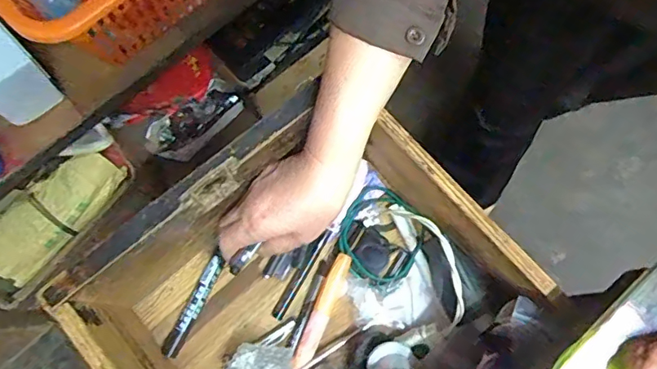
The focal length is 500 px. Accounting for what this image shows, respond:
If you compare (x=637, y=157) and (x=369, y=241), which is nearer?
(x=369, y=241)

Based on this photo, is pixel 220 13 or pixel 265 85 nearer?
pixel 220 13

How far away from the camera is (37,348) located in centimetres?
110.8

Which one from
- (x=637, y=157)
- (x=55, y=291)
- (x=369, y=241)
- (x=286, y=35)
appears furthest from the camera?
(x=637, y=157)

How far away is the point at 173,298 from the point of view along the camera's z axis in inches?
19.03

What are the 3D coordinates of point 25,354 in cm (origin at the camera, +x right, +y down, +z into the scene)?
(-63.8, 36.0, 109.6)

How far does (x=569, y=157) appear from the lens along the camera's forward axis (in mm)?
1183

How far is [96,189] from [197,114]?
314mm

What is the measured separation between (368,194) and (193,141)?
0.719 metres

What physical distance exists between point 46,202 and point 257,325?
0.565 m

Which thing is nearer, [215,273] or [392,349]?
[392,349]

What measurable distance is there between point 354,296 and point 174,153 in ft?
2.504

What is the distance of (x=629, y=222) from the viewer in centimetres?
108.9

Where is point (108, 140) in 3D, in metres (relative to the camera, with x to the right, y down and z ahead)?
(-0.367, -0.074, 0.857)

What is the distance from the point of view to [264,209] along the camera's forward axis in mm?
395

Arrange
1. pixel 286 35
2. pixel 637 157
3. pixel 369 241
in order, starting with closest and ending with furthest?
1. pixel 369 241
2. pixel 286 35
3. pixel 637 157

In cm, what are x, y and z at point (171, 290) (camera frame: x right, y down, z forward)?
(-14.9, 10.1, 48.5)

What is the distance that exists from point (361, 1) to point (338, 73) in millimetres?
56

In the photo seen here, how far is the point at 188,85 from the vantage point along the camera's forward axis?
1.101 metres

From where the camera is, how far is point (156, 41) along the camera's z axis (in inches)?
28.74

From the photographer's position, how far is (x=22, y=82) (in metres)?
0.663

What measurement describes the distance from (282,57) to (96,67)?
35.2 cm

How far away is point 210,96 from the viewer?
1.125 m
